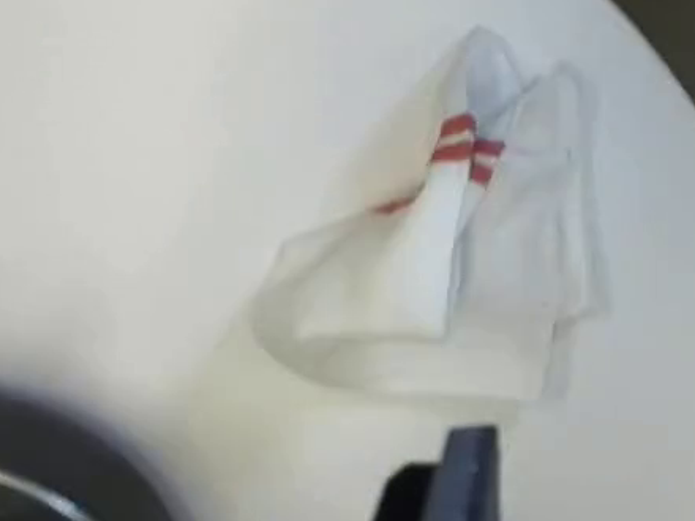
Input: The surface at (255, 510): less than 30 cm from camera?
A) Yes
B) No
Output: B)
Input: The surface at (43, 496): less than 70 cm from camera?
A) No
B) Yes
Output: B)
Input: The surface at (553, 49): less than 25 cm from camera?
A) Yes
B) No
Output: B)
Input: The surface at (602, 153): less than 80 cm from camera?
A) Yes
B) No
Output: A)
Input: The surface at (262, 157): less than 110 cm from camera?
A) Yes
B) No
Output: A)
